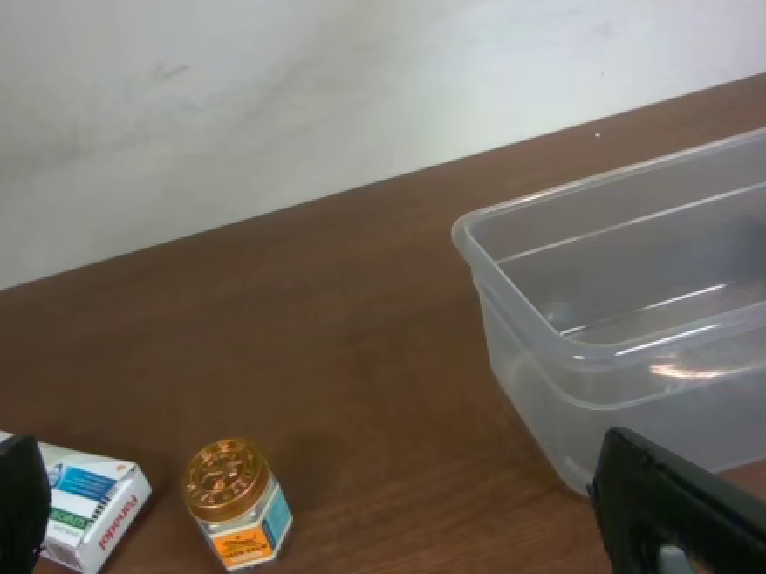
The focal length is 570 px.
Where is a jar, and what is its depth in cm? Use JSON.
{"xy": [232, 489], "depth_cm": 25.3}
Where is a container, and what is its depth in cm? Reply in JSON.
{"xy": [679, 302], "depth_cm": 35.4}
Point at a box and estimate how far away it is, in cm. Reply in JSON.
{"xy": [98, 484], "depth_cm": 30.2}
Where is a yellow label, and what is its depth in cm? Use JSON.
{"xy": [241, 546], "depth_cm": 26.2}
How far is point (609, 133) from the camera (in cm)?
60.7
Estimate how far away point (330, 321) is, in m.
0.43
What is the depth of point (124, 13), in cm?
52.1
